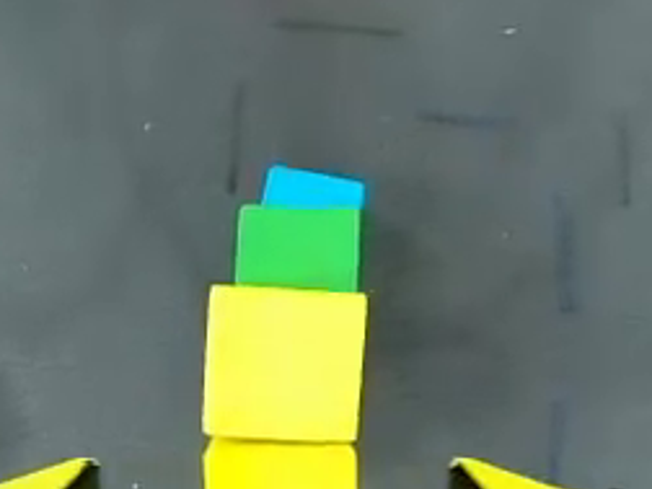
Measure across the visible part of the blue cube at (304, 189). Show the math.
Actual size: about 3.1 cm
Endpoints: (264, 182), (365, 201)
Size in pixels = sqrt((365 - 264)^2 + (201 - 182)^2) = 103 px
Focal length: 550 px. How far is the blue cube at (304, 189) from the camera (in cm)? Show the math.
Depth = focal length * actual size / size in pixels = 550 * 3.1 / 103 = 16.6 cm
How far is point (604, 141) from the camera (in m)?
0.20
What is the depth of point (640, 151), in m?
0.20
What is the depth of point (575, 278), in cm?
19.5
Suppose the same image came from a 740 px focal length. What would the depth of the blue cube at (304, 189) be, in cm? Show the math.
Depth = focal length * actual size / size in pixels = 740 * 3.1 / 103 = 22.3 cm
